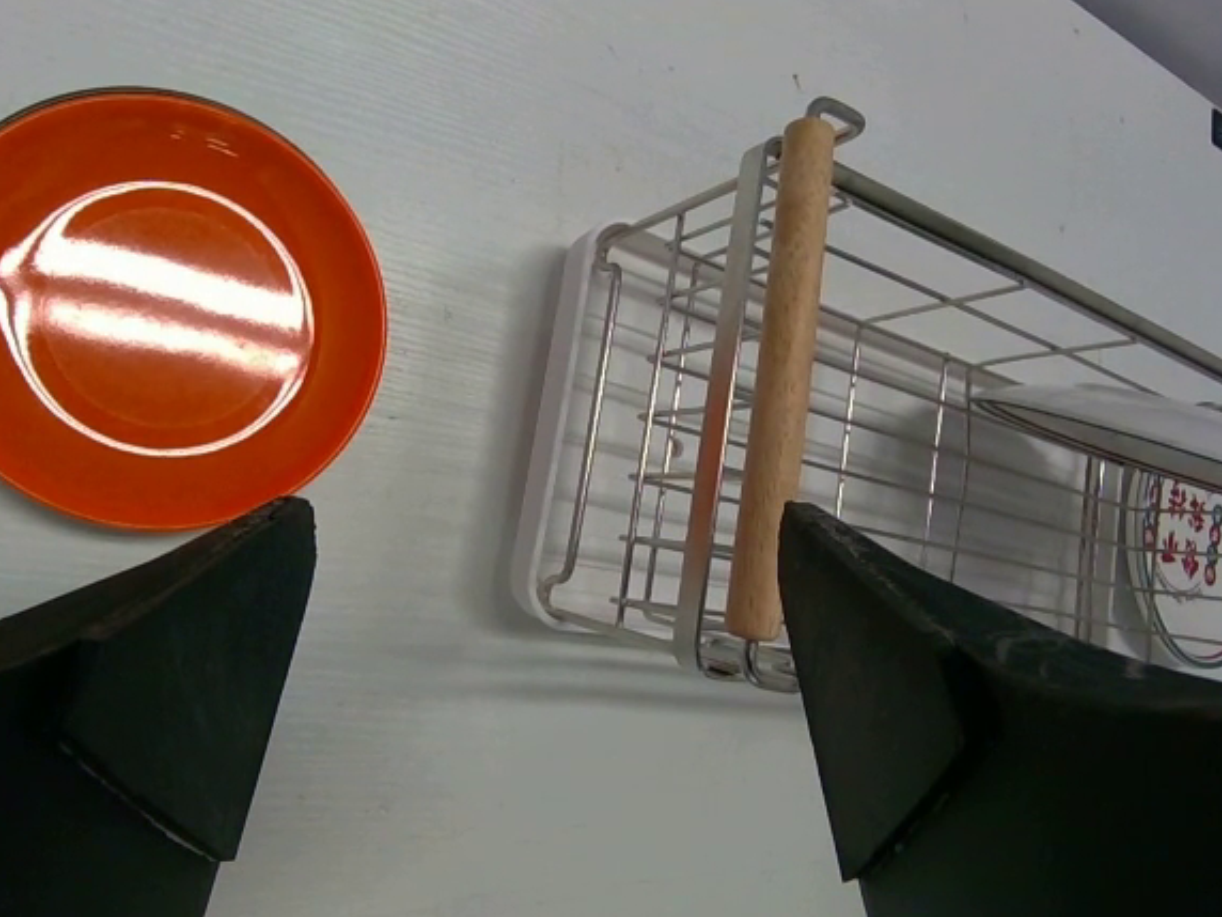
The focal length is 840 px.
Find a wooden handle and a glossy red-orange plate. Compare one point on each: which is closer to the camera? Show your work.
Wooden handle: pixel (808, 144), depth ≈ 23.3 cm
Glossy red-orange plate: pixel (148, 325), depth ≈ 30.3 cm
Comparison: 23.3 < 30.3
Closer to the camera: wooden handle
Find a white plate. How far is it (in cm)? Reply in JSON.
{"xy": [1216, 449], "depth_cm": 34.6}
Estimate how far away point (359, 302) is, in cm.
33.0
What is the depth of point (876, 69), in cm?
51.1
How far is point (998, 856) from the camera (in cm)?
7.2
